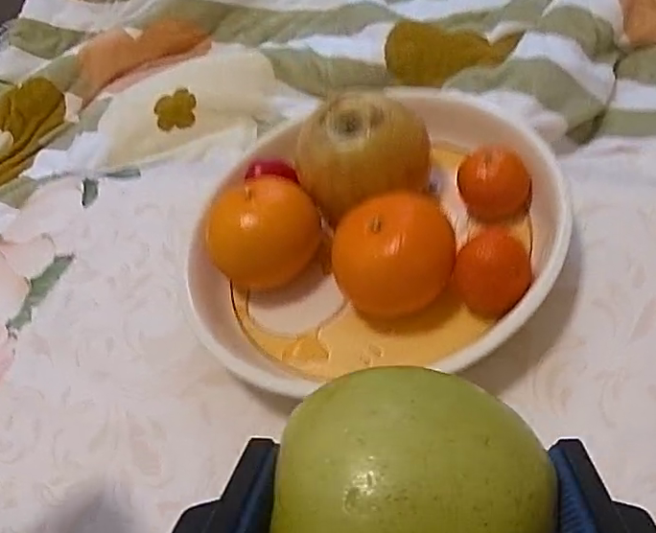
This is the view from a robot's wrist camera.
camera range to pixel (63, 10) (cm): 103
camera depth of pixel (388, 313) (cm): 27
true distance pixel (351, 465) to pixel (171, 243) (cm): 31
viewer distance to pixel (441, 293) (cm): 28
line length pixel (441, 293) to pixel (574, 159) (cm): 14
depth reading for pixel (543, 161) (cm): 28
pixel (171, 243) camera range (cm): 37
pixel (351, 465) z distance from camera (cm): 9
